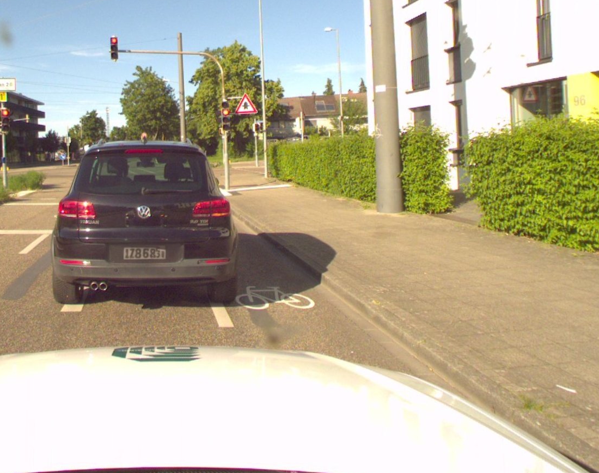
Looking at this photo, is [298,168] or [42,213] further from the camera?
[298,168]

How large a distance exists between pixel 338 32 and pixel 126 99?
40.5 metres

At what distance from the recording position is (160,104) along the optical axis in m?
63.0

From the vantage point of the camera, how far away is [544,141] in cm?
785

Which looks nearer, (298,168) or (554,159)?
(554,159)

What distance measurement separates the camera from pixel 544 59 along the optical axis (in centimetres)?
1334

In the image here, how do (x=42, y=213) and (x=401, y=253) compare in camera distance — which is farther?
(x=42, y=213)

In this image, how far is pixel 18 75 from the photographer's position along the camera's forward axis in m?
16.9

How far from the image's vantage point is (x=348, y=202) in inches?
540

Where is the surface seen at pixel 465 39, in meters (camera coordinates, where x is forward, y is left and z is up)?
(15.52, -4.28, 5.35)

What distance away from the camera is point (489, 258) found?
287 inches

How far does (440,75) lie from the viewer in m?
16.8

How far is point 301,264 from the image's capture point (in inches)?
291

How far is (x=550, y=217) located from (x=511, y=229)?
1018 mm

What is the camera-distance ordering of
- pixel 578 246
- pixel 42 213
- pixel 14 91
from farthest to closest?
pixel 14 91 → pixel 42 213 → pixel 578 246

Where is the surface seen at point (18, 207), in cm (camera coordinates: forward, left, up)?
(1324, 767, 64)

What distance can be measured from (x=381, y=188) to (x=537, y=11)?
5.73 meters

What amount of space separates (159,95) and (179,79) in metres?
17.5

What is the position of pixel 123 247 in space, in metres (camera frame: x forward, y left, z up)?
(4.57, 1.57, -0.12)

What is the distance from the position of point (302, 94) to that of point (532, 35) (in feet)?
217

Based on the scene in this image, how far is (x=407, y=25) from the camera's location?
18429 millimetres

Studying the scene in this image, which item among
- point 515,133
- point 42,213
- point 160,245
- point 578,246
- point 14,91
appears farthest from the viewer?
point 14,91

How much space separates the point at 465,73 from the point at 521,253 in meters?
9.59
